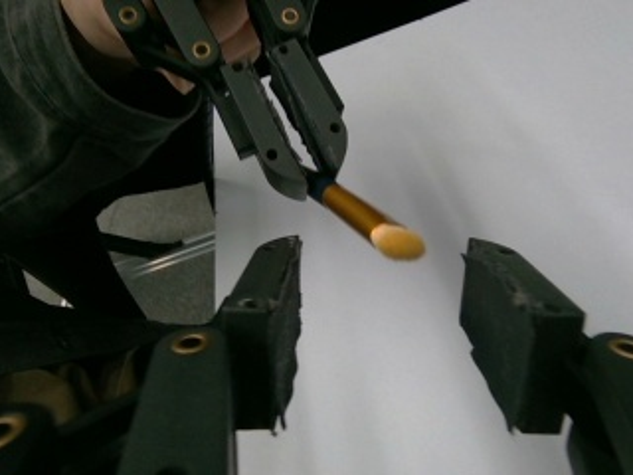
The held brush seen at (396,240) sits 3.0 inches from the camera.
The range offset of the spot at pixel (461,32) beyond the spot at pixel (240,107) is 11.6 inches.
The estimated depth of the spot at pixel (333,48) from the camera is 21.9 inches.
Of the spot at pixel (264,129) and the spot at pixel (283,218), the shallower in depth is the spot at pixel (264,129).
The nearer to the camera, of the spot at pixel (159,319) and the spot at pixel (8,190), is the spot at pixel (8,190).
